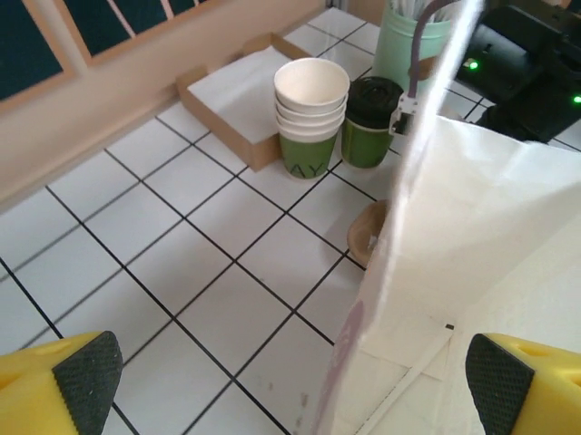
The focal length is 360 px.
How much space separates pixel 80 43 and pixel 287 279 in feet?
1.41

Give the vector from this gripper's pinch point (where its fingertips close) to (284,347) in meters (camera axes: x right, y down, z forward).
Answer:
(-0.006, 0.109, 0.308)

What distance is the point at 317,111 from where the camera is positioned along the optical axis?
1.319ft

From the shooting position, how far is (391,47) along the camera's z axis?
1.766 ft

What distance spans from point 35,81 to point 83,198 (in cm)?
16.6

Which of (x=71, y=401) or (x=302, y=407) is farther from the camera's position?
(x=302, y=407)

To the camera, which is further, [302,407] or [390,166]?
[390,166]

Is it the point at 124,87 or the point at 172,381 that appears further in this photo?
the point at 124,87

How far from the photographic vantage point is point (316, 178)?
1.755ft

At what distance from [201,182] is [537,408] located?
503 millimetres

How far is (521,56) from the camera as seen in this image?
0.26 meters

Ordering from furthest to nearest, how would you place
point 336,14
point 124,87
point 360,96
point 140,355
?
1. point 336,14
2. point 124,87
3. point 360,96
4. point 140,355

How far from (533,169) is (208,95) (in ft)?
1.63

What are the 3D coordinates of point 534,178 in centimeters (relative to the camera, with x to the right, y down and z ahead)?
(14.9, -2.5, 21.5)

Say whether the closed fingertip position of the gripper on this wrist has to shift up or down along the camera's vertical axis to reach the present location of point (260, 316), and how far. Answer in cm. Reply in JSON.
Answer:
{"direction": "down", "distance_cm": 8.0}

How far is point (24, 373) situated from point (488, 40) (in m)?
0.32

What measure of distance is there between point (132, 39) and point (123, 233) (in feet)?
0.99

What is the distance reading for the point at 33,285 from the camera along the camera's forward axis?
44.0cm

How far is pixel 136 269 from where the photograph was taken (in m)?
0.45

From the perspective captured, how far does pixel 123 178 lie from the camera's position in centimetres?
53.3

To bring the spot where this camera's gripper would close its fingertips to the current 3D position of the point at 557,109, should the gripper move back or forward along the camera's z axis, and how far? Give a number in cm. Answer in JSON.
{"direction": "forward", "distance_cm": 18.5}

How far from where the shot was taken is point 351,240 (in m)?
0.46

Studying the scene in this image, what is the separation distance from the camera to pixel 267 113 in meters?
0.57

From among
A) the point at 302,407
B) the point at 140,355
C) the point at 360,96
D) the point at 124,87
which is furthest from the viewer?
the point at 124,87

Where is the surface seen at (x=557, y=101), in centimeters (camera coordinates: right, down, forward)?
(20.8, -9.1, 27.5)

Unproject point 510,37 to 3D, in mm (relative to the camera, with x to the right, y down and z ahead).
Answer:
(163, -134, 261)

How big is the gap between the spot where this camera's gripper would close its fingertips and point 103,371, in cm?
4.8
